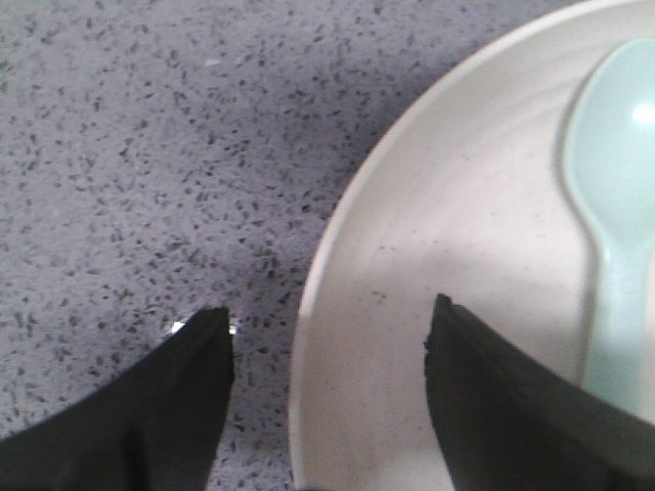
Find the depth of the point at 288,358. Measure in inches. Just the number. 5.7
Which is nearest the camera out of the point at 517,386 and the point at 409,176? point at 517,386
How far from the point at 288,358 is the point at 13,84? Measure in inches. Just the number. 4.6
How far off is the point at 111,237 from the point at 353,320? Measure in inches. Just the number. 3.0
